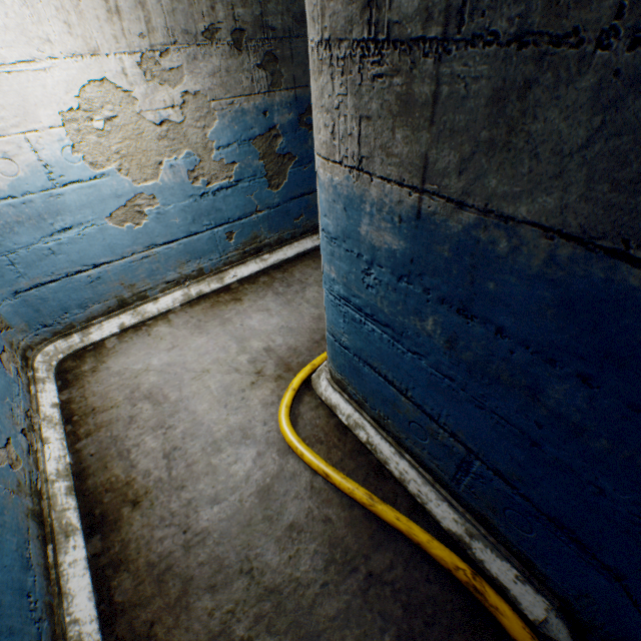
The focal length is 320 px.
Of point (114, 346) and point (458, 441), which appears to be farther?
point (114, 346)

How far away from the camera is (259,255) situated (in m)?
3.57

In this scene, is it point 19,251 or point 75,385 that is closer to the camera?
point 19,251

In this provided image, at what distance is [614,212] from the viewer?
64cm

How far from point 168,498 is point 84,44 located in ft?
9.21

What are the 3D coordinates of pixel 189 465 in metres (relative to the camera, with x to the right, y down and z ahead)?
(-0.82, 0.91, 2.01)

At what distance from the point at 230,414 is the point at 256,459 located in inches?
15.8

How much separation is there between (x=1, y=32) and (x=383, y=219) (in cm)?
242

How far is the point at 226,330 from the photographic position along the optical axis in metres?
2.92

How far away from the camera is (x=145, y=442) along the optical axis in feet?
7.02

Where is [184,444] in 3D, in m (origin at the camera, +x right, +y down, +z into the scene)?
(-0.90, 0.82, 2.12)

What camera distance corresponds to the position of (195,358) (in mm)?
2684

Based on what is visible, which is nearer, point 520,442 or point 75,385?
point 520,442

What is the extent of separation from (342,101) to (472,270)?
698mm

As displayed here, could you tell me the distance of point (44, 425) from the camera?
7.00 ft

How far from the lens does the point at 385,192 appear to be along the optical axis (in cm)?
109

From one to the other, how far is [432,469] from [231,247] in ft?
8.87

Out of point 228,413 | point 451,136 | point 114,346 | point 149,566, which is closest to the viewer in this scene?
point 451,136

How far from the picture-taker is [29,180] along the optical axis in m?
2.14

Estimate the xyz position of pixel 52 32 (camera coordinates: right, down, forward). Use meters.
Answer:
(-1.57, -1.69, 1.88)

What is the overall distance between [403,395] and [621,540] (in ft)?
2.76

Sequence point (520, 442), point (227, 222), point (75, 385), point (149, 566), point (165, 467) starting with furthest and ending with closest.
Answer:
point (227, 222) → point (75, 385) → point (165, 467) → point (149, 566) → point (520, 442)

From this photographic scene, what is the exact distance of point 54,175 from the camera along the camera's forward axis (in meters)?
2.20
